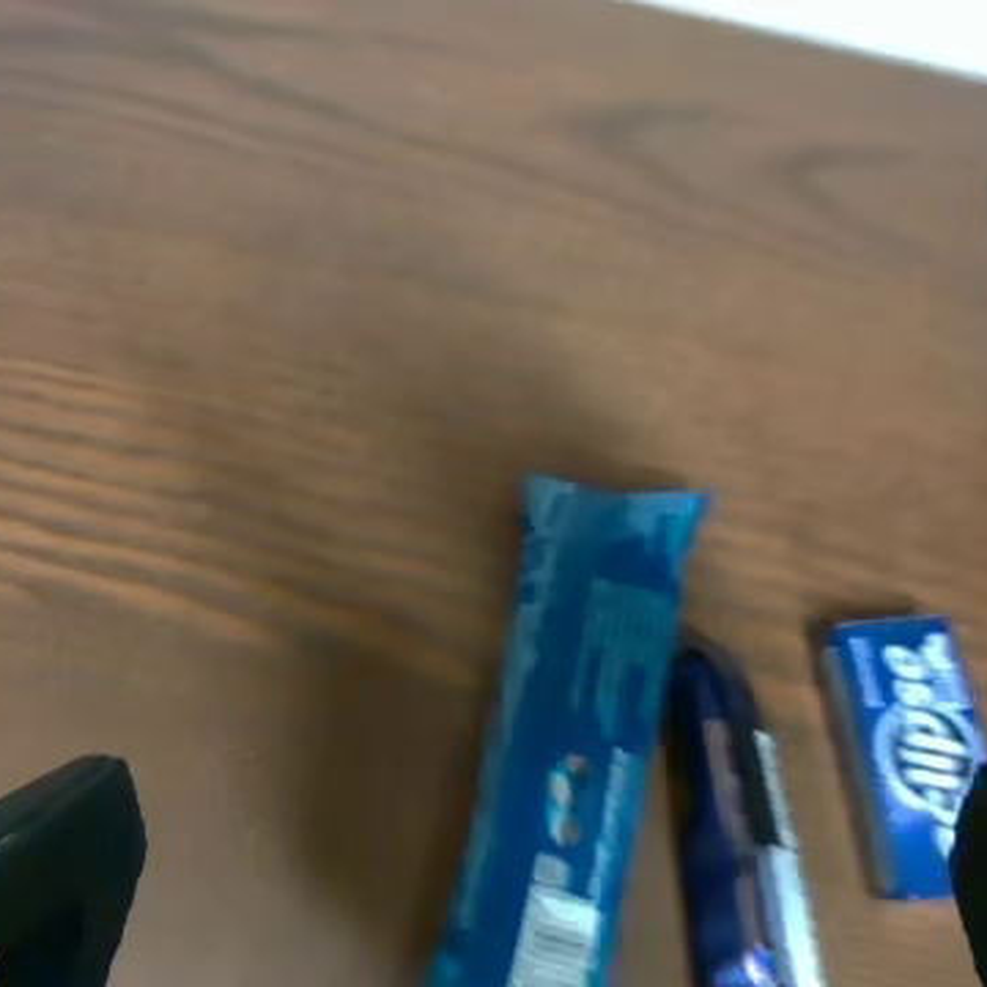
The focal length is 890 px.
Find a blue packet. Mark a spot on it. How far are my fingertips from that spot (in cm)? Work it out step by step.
Where the fingertips would meet: pixel (532, 809), depth ≈ 9.5 cm
Blue packet: pixel (604, 538), depth ≈ 25.2 cm
Ahead = object depth - fingertip depth = 25.2 - 9.5 = 15.7 cm
Right of the fingertips ≈ 1.9 cm
Down from the fingertips ≈ -2.1 cm
Total distance = √(ahead² + right² + down²) = √(15.7² + 1.9² + (-2.1)²) = 16.0 cm
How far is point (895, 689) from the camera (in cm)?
25.6
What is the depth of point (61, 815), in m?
0.081
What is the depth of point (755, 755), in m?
0.238
